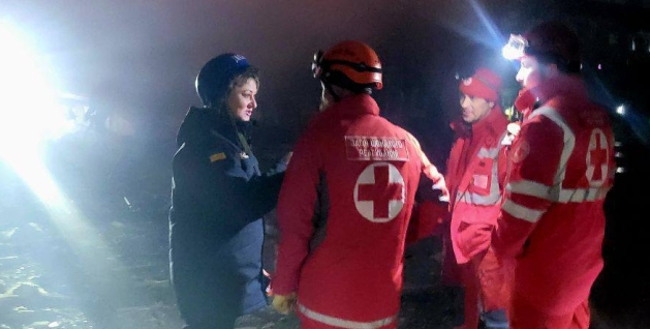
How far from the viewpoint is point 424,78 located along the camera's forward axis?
85.2ft

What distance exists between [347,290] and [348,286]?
0.7 inches

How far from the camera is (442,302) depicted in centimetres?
505

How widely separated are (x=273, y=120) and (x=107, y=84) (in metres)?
7.34

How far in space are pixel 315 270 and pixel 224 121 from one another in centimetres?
91

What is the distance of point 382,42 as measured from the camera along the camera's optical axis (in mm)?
26392

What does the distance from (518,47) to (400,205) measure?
134cm

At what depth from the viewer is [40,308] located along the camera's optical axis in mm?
5051

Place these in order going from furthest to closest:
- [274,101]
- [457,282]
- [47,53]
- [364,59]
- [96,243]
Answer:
[274,101] → [47,53] → [96,243] → [457,282] → [364,59]

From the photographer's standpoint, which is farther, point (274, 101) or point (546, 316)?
point (274, 101)

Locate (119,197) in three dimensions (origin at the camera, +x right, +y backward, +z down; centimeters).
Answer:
(-418, -1018, 65)

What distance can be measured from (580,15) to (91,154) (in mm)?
25296

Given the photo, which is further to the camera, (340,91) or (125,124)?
(125,124)

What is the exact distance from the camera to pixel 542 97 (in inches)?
101

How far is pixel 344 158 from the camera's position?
2.13 m

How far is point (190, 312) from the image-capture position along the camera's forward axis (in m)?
2.57

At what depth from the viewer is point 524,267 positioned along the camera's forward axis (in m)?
2.52

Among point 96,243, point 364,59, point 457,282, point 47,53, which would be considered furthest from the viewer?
point 47,53

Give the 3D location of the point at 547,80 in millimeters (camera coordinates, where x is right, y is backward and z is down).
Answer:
(1210, -2543, -458)

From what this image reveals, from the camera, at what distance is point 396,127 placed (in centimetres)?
227

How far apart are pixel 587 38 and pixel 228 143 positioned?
28221 mm

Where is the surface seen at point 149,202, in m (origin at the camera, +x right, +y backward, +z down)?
(-3.43, -9.77, 0.73)

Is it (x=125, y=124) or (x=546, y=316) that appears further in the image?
(x=125, y=124)
